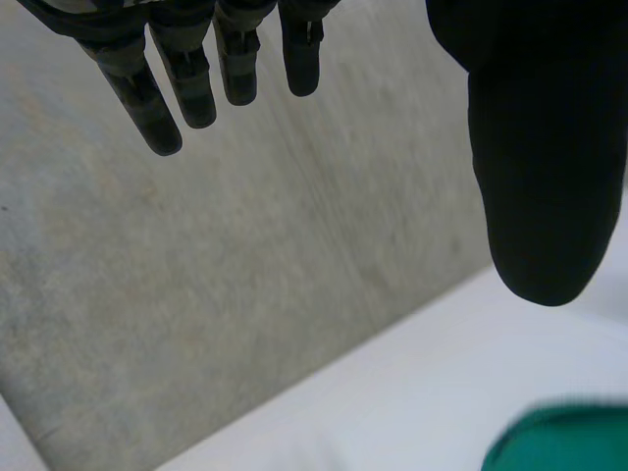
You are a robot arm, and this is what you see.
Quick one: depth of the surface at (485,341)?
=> Around 53.9 centimetres
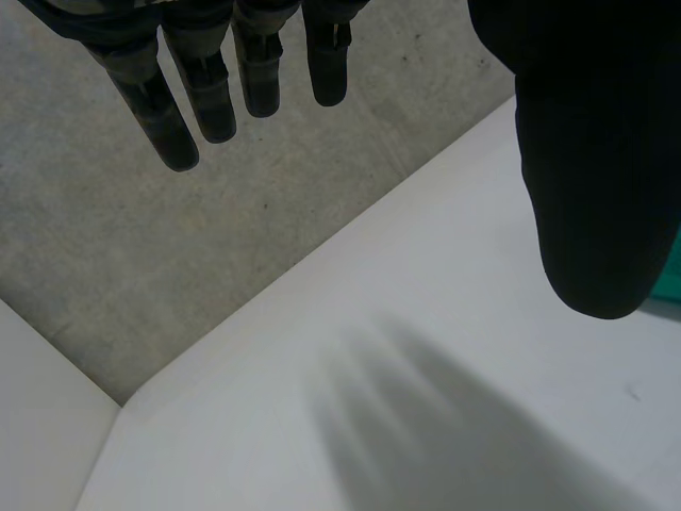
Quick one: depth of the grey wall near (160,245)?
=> Around 60.1 centimetres
